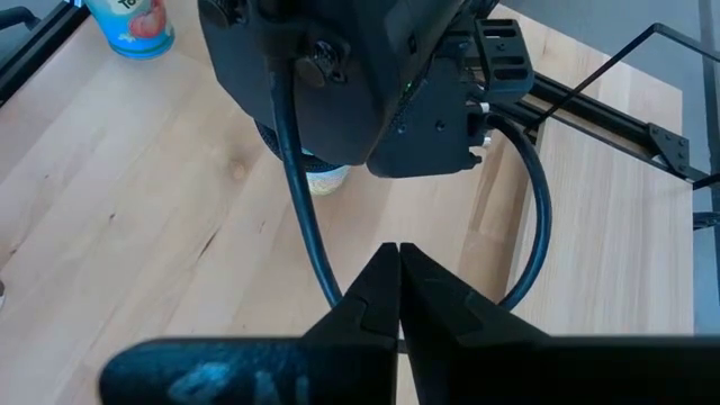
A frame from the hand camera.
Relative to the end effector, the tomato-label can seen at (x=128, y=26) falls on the left.
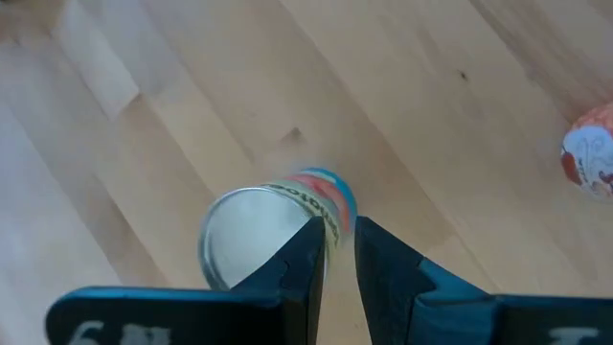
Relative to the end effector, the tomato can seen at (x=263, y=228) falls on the left.
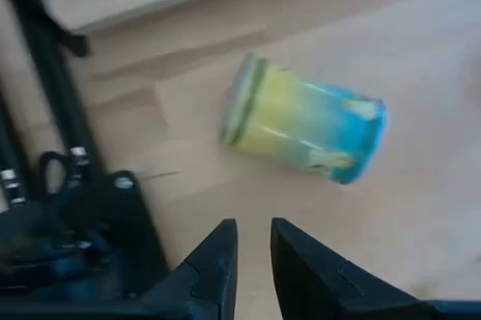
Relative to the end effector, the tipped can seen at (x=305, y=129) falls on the right.
